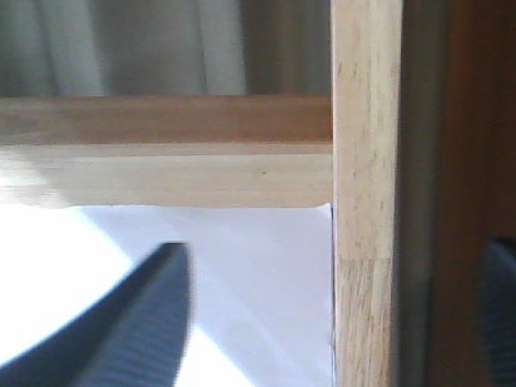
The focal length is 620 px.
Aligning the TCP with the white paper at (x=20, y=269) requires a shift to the left.
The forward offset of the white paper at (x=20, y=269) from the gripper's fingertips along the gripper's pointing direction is 18 centimeters.
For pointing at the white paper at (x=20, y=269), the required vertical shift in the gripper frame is down.
